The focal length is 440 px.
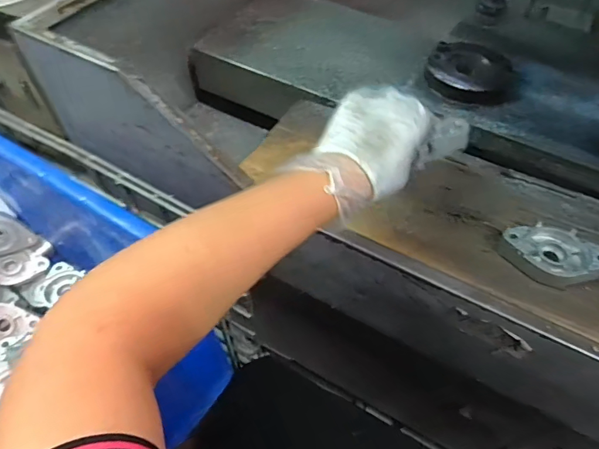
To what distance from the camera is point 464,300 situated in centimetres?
41.1

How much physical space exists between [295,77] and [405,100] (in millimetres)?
330

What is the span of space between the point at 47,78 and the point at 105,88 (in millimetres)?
101

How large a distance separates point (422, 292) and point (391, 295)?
43 mm

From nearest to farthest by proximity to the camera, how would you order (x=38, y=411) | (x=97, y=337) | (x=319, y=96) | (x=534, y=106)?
1. (x=38, y=411)
2. (x=97, y=337)
3. (x=534, y=106)
4. (x=319, y=96)

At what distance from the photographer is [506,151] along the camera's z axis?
531 mm

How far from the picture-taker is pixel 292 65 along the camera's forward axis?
0.708 m

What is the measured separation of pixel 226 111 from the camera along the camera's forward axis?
83.8 centimetres

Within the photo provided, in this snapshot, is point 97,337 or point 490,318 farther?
point 490,318

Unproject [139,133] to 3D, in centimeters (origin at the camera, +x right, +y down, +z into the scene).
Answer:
(-17.8, -10.0, 51.0)

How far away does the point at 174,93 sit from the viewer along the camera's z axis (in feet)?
2.581

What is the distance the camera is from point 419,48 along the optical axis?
70.4cm

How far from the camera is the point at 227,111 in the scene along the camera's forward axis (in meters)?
0.837

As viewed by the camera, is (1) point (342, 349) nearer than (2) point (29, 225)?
No

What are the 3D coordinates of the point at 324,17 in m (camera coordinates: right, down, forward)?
(0.044, -0.354, 0.785)

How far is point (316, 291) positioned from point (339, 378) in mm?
572

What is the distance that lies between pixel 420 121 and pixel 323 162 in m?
0.100

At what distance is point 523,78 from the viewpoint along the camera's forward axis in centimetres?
59.3

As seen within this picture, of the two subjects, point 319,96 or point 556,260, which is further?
point 319,96

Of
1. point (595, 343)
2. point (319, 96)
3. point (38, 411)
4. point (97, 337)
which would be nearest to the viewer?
point (38, 411)

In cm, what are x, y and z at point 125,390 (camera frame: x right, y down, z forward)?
(-8.8, 8.4, 22.1)

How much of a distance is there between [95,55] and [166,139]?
0.105 meters

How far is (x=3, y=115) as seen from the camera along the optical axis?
54.7 centimetres
